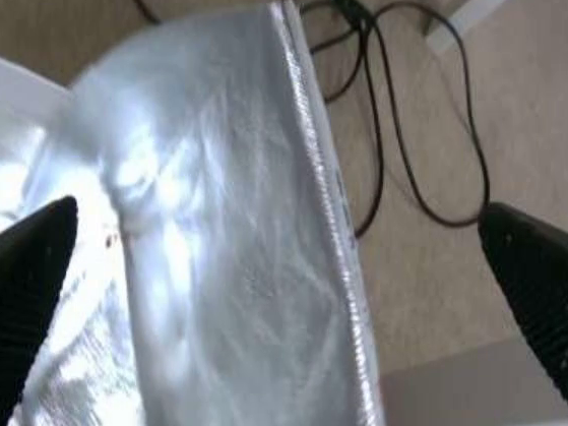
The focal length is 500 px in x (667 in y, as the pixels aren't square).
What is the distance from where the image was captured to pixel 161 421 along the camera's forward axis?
0.426 m

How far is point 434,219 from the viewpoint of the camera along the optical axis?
2.246 feet

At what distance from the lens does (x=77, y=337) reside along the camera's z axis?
0.404 meters

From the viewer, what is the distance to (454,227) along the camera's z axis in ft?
2.302

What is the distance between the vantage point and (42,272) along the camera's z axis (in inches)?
3.70

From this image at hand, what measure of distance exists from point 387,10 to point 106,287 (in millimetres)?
531

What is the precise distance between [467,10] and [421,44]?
0.079 m

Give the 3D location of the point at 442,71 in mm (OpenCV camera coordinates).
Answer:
(240, -163, 777)

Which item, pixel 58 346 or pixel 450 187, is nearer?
pixel 58 346

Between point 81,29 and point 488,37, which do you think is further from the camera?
point 488,37

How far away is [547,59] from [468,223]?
0.399 metres

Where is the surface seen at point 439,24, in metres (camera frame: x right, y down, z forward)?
(0.230, -0.212, 0.757)

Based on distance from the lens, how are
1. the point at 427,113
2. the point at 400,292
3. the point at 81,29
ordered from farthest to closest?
the point at 427,113 → the point at 400,292 → the point at 81,29

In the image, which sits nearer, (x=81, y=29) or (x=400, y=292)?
(x=81, y=29)

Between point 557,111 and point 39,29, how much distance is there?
86.8 centimetres

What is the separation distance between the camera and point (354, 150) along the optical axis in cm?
63.8

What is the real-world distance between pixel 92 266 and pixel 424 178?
0.454m

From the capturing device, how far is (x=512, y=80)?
0.874m

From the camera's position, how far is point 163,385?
0.425 m

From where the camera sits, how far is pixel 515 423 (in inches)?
10.12

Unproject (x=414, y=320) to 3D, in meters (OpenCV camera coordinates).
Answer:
(0.155, 0.098, 0.619)

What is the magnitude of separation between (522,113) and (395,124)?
30.6 centimetres

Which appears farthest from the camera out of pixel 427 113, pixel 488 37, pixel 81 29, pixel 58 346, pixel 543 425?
pixel 488 37
